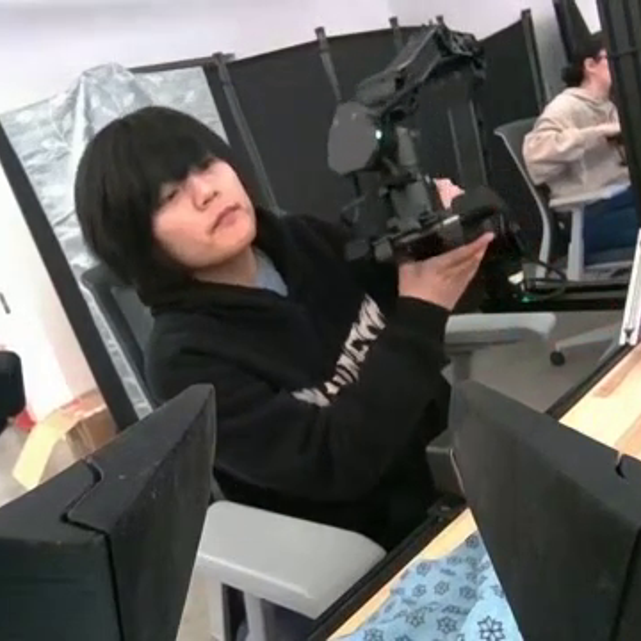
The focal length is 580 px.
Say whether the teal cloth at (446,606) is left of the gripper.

no

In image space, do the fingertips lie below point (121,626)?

no

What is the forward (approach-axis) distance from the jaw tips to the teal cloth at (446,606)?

0.177 metres

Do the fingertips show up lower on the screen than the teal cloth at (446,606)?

no

